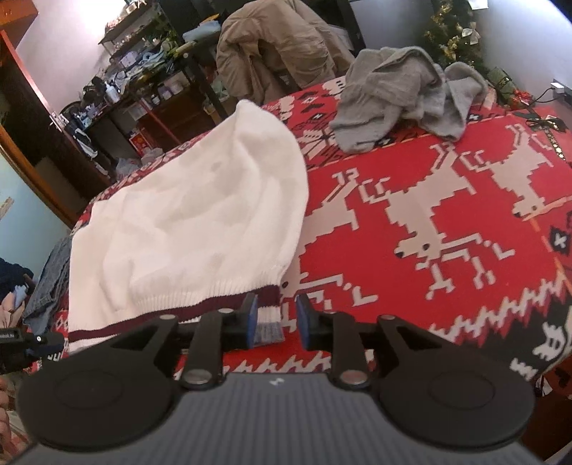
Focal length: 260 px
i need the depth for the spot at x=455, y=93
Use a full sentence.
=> The range from the camera to the spot at x=455, y=93 is 24 cm.
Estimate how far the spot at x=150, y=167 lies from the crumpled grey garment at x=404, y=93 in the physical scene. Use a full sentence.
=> The 3D distance between the crumpled grey garment at x=404, y=93 and the spot at x=150, y=167 comes to 57 cm.
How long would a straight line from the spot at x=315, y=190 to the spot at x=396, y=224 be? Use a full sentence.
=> The estimated distance from the spot at x=396, y=224 to the spot at x=315, y=190 is 10 cm.
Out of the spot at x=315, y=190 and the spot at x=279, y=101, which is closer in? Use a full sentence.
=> Looking at the spot at x=315, y=190 and the spot at x=279, y=101, the camera sits closer to the spot at x=315, y=190.
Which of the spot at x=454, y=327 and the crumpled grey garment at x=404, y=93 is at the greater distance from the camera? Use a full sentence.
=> As for the spot at x=454, y=327 and the crumpled grey garment at x=404, y=93, the farther away is the crumpled grey garment at x=404, y=93.
